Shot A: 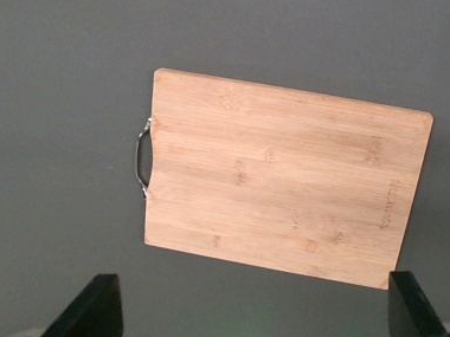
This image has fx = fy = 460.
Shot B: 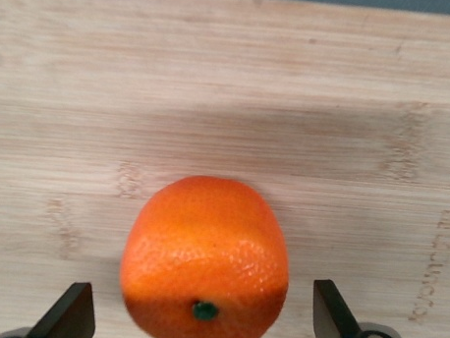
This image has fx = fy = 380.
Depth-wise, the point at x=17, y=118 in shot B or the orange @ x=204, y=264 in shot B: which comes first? the orange @ x=204, y=264 in shot B
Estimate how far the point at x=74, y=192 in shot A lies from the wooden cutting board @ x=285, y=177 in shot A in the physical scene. 28.8 cm
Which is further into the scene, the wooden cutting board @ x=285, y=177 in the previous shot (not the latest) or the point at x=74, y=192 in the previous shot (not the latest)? the point at x=74, y=192 in the previous shot (not the latest)
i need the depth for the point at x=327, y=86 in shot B 15.9 cm
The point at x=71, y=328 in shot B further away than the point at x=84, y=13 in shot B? no
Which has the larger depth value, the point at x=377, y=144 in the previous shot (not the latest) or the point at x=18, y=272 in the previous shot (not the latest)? the point at x=18, y=272 in the previous shot (not the latest)
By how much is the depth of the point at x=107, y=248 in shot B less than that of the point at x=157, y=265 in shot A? 46.9 cm
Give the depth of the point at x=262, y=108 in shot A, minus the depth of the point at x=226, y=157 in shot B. 36.7 cm
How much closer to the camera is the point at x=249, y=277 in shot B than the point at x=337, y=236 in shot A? 44.3 cm
